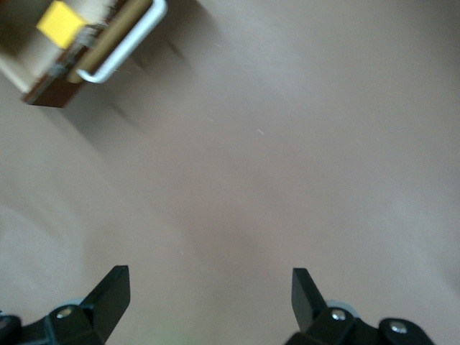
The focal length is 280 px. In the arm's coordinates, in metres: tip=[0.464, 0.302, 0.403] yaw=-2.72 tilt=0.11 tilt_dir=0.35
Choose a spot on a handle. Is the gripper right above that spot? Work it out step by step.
Handle: pixel (123, 44)
Where the gripper would land: (246, 180)
Gap right in the picture ≈ -0.187 m
Gap up in the picture ≈ 0.235 m
Picture right, in the arm's axes = (cos(yaw), sin(yaw)) = (cos(-2.72), sin(-2.72)) = (-0.912, -0.409)
Picture up, in the arm's axes = (-sin(yaw), cos(yaw)) = (0.409, -0.912)
Move = gap right × picture right + gap up × picture up = -0.187 × (-0.912, -0.409) + 0.235 × (0.409, -0.912) = (0.267, -0.138) m
Target = tip + move = (0.464, 0.302) + (0.267, -0.138) = (0.731, 0.164) m
Length of the move = √(0.267² + (-0.138)²) = 0.301 m
Lined up (within 0.02 m)? 0.301 ≥ 0.02, so no
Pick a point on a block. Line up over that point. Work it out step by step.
Block: pixel (62, 21)
Where the gripper would land: (246, 180)
Gap right in the picture ≈ -0.256 m
Gap up in the picture ≈ 0.254 m
Picture right, in the arm's axes = (cos(yaw), sin(yaw)) = (cos(-2.72), sin(-2.72)) = (-0.912, -0.409)
Picture up, in the arm's axes = (-sin(yaw), cos(yaw)) = (0.409, -0.912)
Move = gap right × picture right + gap up × picture up = -0.256 × (-0.912, -0.409) + 0.254 × (0.409, -0.912) = (0.337, -0.127) m
Target = tip + move = (0.464, 0.302) + (0.337, -0.127) = (0.801, 0.175) m
Length of the move = √(0.337² + (-0.127)²) = 0.360 m
Lined up to begin with (within 0.02 m)? 0.360 ≥ 0.02, so no
